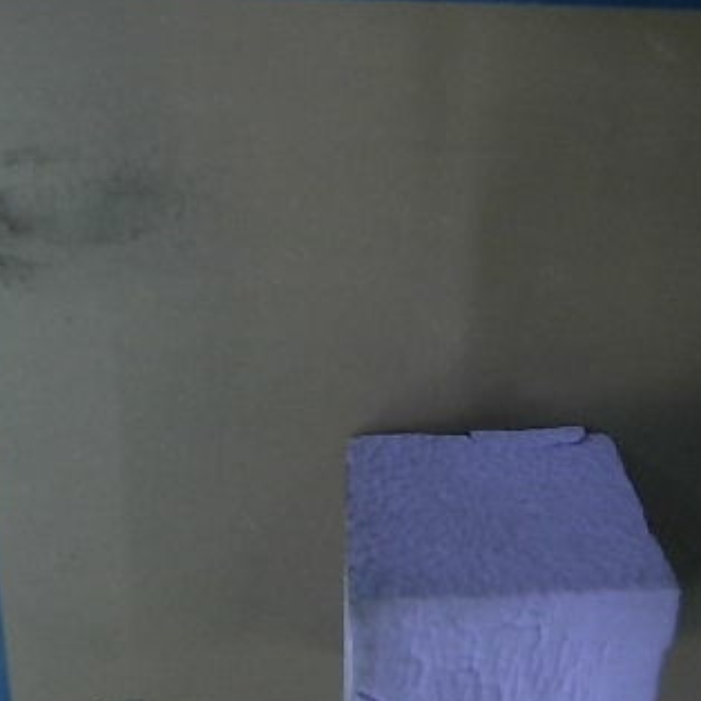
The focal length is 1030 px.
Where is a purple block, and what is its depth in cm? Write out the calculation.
Pixel: (512, 592)
Endpoints: (347, 644), (668, 644)
Apparent size = 668 − 347 = 321 px
Real size ≈ 5.6 cm
Depth = focal length × real size ÷ apparent size = 1030 × 5.6 ÷ 321 = 18.0 cm
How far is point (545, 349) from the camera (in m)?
0.221
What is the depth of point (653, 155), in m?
0.205
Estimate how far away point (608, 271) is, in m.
0.215
